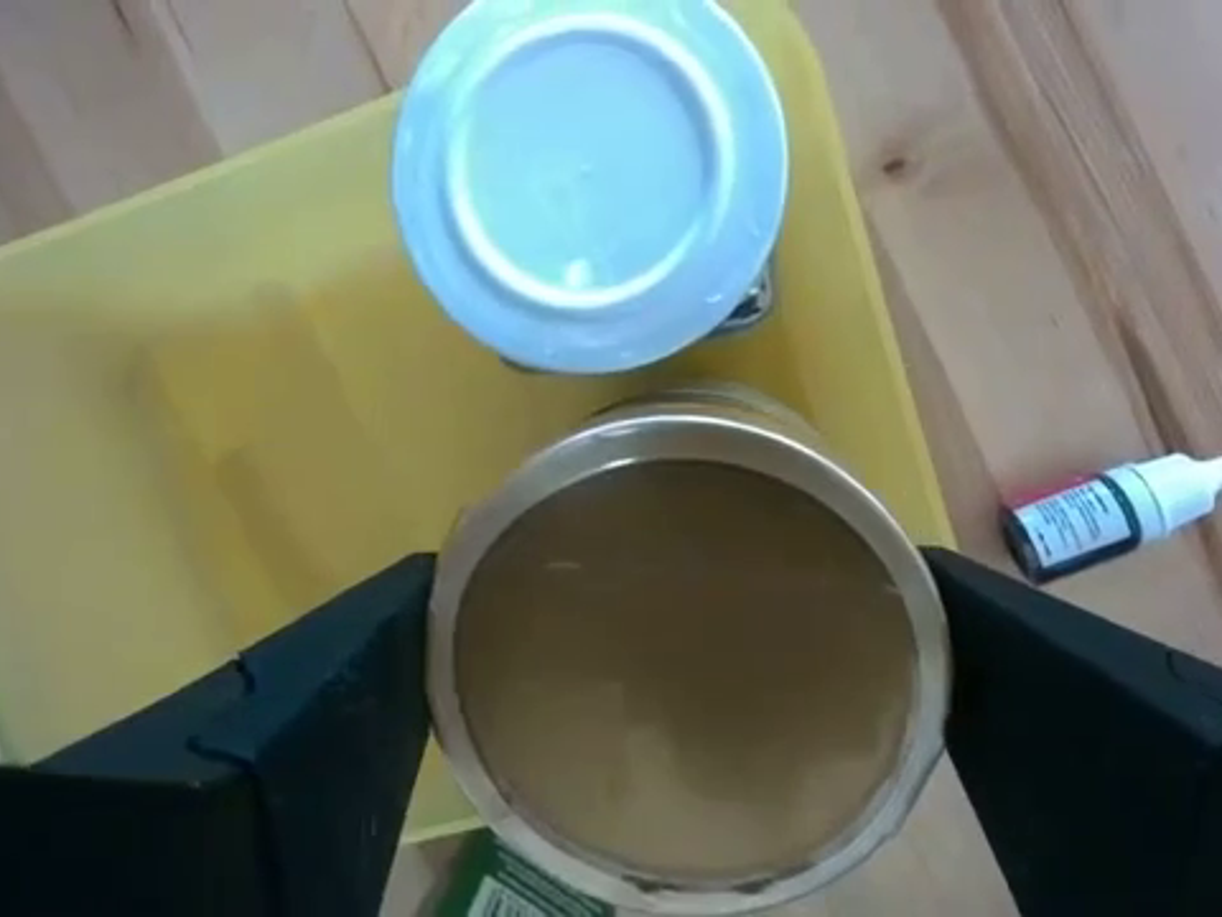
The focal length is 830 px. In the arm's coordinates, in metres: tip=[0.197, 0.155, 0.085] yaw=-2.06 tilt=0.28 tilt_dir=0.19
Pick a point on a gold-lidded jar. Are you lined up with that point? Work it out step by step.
Gold-lidded jar: at (686, 648)
Going straight down, the gripper lands at: (697, 591)
Offset right in the image ≈ 0.000 m
Offset up in the image ≈ -0.001 m
Image right, in the arm's axes = (cos(yaw), sin(yaw)) = (cos(-2.06), sin(-2.06)) = (-0.470, -0.883)
Image up, in the arm's axes = (-sin(yaw), cos(yaw)) = (0.883, -0.470)
Move = offset right × image right + offset up × image up = 0.000 × (-0.470, -0.883) + (-0.001) × (0.883, -0.470) = (-0.001, 0.000) m
Target = tip + move = (0.197, 0.155) + (-0.001, 0.000) = (0.196, 0.155) m
Length of the move = √((-0.001)² + 0.000²) = 0.001 m
Lined up (within 0.02 m)? 0.001 < 0.02, so yes
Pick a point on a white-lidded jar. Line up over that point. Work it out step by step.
White-lidded jar: at (589, 179)
Going straight down, the gripper lands at: (697, 591)
Offset right in the image ≈ -0.012 m
Offset up in the image ≈ 0.050 m
Image right, in the arm's axes = (cos(yaw), sin(yaw)) = (cos(-2.06), sin(-2.06)) = (-0.470, -0.883)
Image up, in the arm's axes = (-sin(yaw), cos(yaw)) = (0.883, -0.470)
Move = offset right × image right + offset up × image up = -0.012 × (-0.470, -0.883) + 0.050 × (0.883, -0.470) = (0.050, -0.013) m
Target = tip + move = (0.197, 0.155) + (0.050, -0.013) = (0.247, 0.142) m
Length of the move = √(0.050² + (-0.013)²) = 0.052 m
Lined up before the move (within 0.02 m)? 0.052 ≥ 0.02, so no
